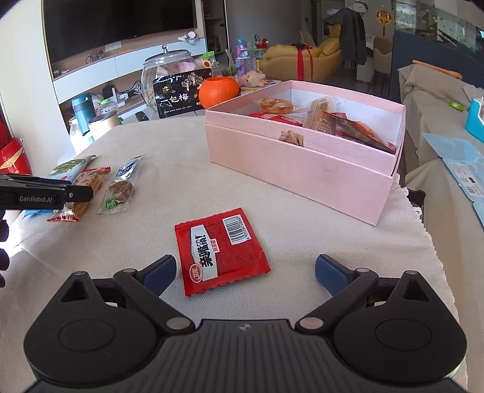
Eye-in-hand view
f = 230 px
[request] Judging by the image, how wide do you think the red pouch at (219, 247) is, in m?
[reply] approx. 0.058 meters
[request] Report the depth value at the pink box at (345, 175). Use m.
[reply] approx. 0.161 meters
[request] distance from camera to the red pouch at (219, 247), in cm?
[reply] approx. 16.2 centimeters
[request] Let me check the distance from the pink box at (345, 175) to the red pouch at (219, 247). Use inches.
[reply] approx. 4.3 inches
